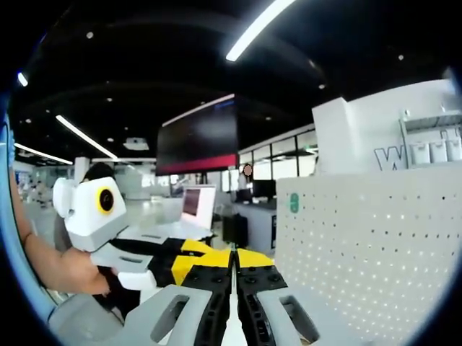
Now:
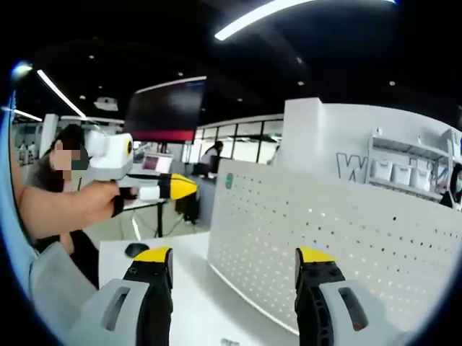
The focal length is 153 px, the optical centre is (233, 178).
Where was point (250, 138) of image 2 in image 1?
[285, 156]
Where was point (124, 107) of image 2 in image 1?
[153, 145]
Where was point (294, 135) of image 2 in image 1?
[330, 142]
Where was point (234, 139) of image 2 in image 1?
[271, 160]
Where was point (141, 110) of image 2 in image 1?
[173, 142]
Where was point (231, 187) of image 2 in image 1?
[298, 210]
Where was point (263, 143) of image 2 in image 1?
[300, 158]
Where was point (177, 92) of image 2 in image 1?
[207, 116]
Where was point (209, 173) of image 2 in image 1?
[253, 198]
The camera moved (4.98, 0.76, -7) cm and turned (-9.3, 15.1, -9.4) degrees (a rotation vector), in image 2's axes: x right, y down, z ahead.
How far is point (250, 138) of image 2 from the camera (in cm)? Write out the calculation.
In image 1: (285, 156)
Lens distortion: small
With the camera's turn undone = (285, 156) rotated by (9.3, -15.1, 9.4) degrees = (249, 137)
Parallax in x = 249 - 250 = -1 px, too small to triangulate
Estimated depth ≈ 436.4 cm
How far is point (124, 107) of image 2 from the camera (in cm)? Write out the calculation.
In image 1: (153, 145)
Lens distortion: too large to triangulate
Estimated depth ≈ 364.3 cm
